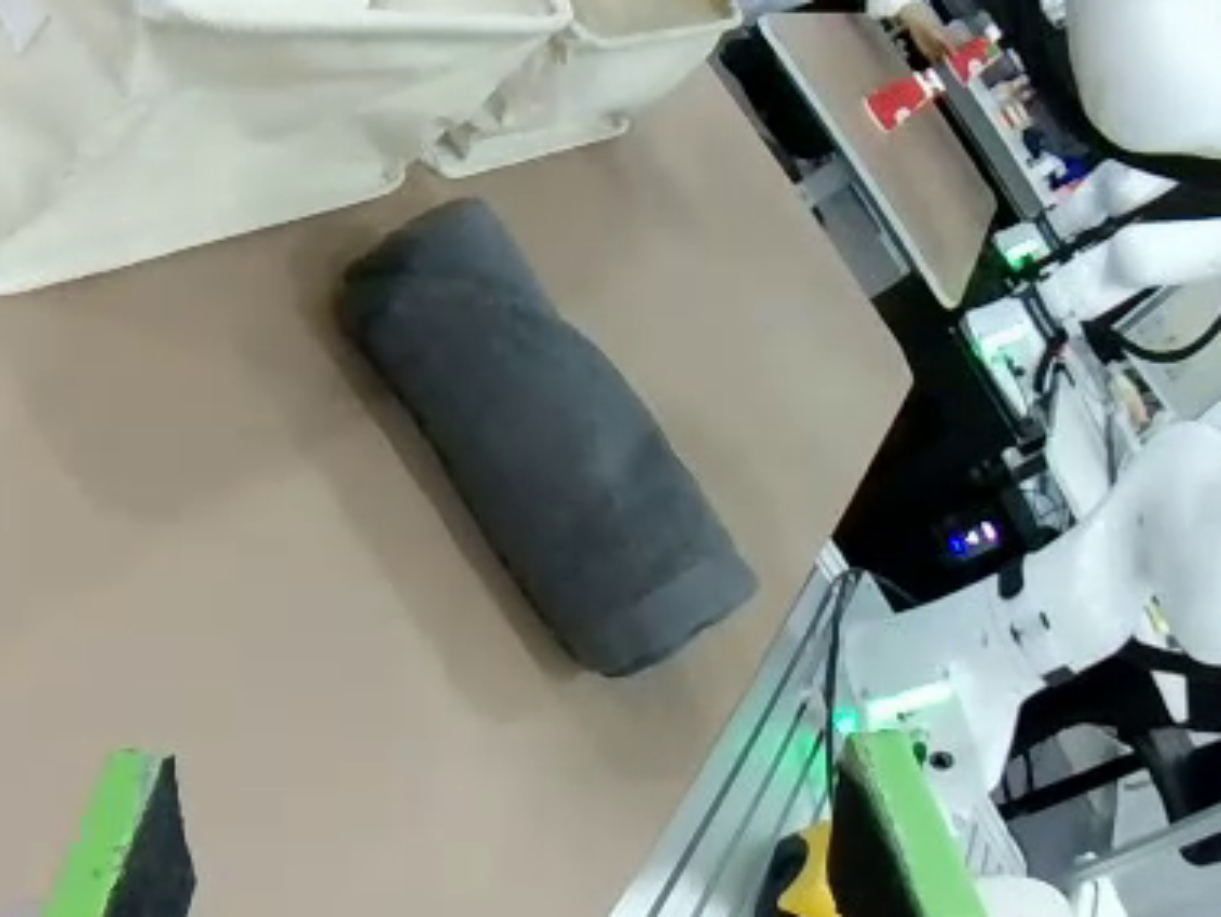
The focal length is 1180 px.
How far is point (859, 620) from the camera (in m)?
1.066
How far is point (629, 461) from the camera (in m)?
0.479
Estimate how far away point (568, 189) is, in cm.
73.6
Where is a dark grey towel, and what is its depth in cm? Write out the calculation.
Location: (600, 523)
Opposite edges: (403, 231), (681, 645)
Size in the image = √((681 − 403)² + (645 − 231)²) = 499 px
Physical size ≈ 20.3 cm
Depth = focal length × physical size ÷ size in the image = 1180 × 20.3 ÷ 499 = 48.0 cm
